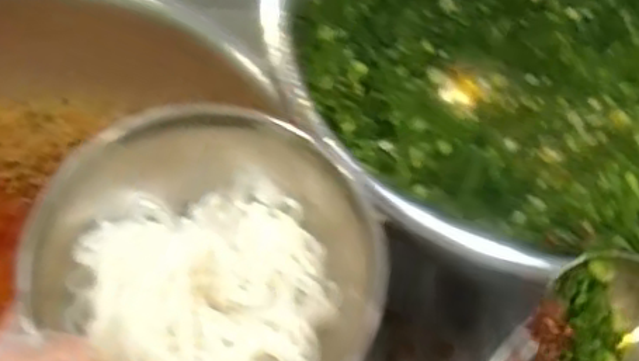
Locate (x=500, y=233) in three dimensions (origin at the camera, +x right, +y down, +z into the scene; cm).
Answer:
(12.6, 3.7, 55.8)

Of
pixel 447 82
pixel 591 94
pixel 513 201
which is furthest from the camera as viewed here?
pixel 447 82

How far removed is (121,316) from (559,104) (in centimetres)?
43.1

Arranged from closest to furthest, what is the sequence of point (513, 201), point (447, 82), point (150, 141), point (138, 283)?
point (138, 283)
point (150, 141)
point (513, 201)
point (447, 82)

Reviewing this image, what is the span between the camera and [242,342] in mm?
387

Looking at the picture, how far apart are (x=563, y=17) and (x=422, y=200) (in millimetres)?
240

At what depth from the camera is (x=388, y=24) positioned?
67.0cm

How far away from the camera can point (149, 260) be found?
382 millimetres

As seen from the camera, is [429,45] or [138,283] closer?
[138,283]

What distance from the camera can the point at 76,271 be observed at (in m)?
0.407

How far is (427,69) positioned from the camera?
0.704 m

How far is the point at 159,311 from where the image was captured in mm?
372

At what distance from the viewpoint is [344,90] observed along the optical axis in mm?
600

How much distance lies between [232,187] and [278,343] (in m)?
0.094

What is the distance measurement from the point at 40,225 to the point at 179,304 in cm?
8.1

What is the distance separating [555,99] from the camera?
0.670 m

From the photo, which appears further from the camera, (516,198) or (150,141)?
(516,198)

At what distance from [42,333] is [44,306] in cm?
2.1

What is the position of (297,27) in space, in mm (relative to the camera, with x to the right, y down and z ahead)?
(-17, -115, 601)

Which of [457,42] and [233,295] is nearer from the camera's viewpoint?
[233,295]

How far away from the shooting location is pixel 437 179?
1.948 feet

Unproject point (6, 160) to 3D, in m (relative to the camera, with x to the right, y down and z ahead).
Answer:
(-0.247, -0.016, 0.628)

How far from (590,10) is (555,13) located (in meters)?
0.030
